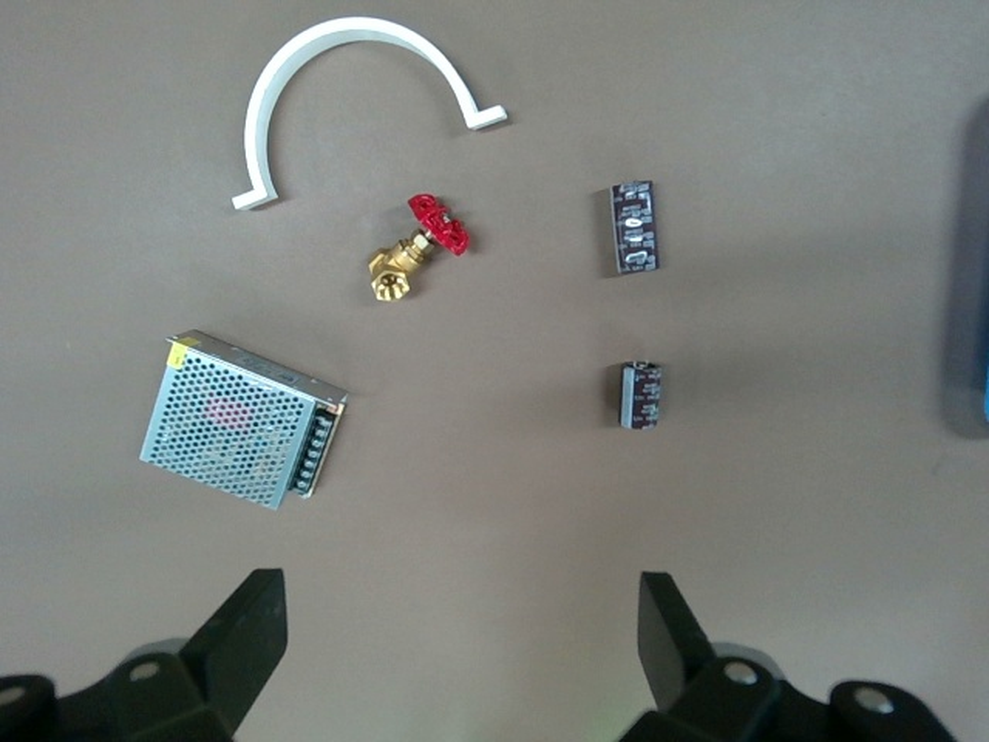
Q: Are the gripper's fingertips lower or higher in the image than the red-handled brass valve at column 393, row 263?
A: lower
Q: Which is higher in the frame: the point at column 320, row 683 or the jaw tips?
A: the jaw tips
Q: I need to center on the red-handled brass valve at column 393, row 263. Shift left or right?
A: left
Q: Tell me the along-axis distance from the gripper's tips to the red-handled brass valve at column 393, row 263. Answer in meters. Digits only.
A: 0.267
